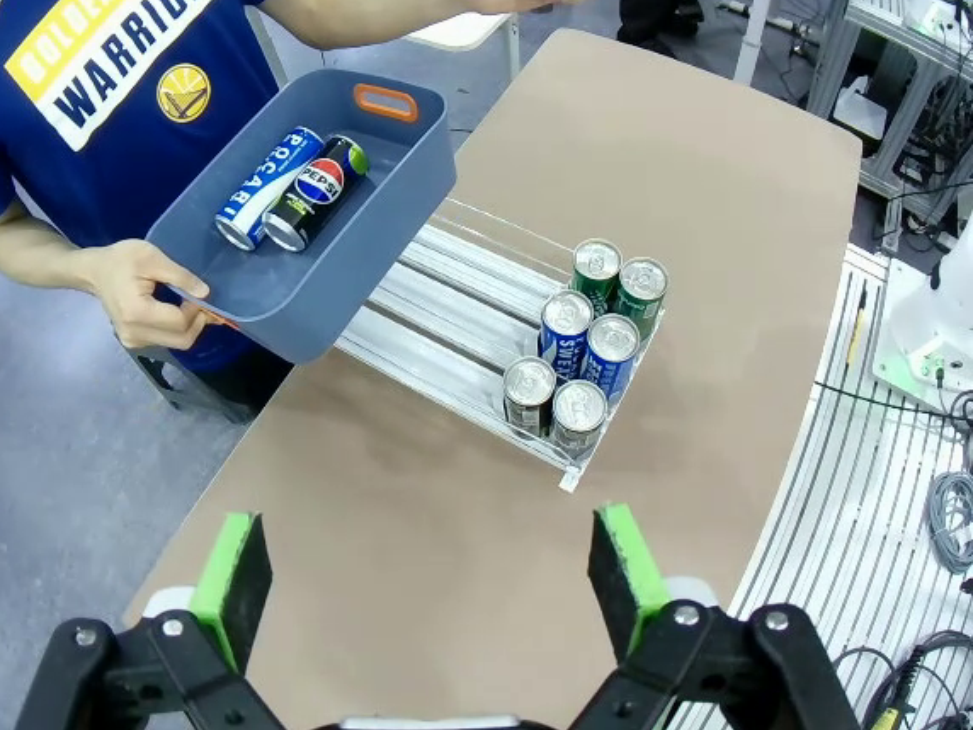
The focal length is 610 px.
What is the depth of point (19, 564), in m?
1.58
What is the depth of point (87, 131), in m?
0.52
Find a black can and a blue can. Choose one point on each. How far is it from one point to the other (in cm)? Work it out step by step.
Black can: pixel (320, 188), depth ≈ 55.6 cm
Blue can: pixel (242, 215), depth ≈ 55.7 cm
Gap in the image plane ≈ 7.9 cm
Depth gap = 55.7 - 55.6 = 0.1 cm
Distance = sqrt(gap in the image plane^2 + depth gap^2) = sqrt(7.9^2 + 0.1^2) = 7.9 cm
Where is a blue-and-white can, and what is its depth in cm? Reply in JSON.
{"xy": [611, 337], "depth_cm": 57.6}
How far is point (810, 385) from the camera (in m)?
0.66
